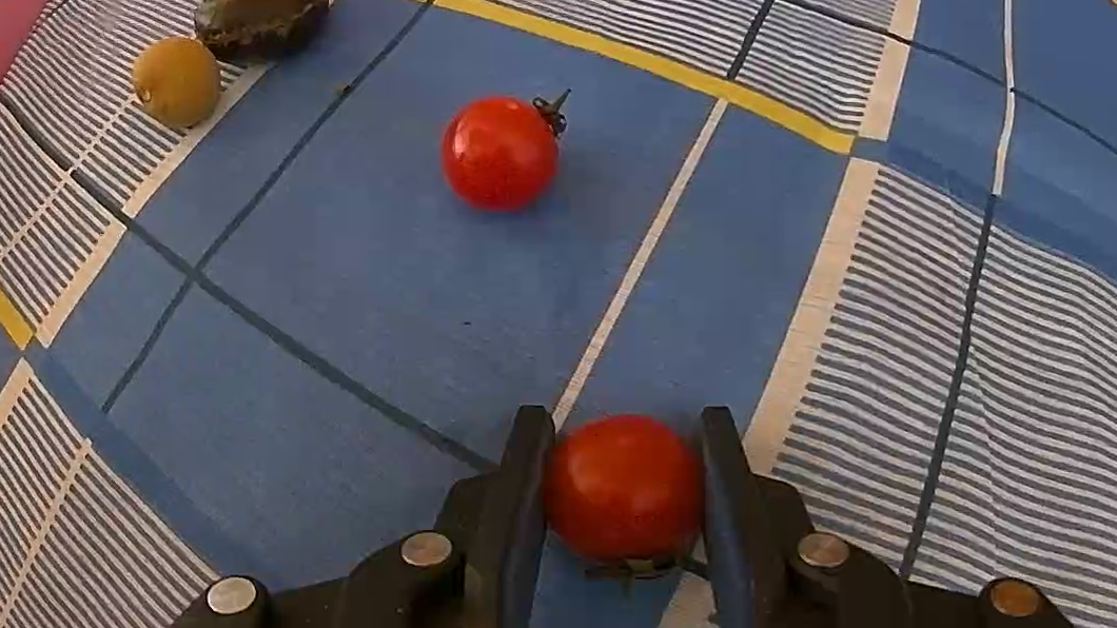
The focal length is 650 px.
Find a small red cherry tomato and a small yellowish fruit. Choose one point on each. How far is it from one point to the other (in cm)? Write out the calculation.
Small red cherry tomato: pixel (497, 143), depth ≈ 13.4 cm
Small yellowish fruit: pixel (175, 77), depth ≈ 14.4 cm
Offset across the image ≈ 10.1 cm
Depth offset = 14.4 - 13.4 = 1.0 cm
Total distance = √(offset across the image² + depth offset²) = √(10.1² + 1.0²) = 10.1 cm
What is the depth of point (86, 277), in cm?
13.3
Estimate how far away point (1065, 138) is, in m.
0.162
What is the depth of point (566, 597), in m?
0.107
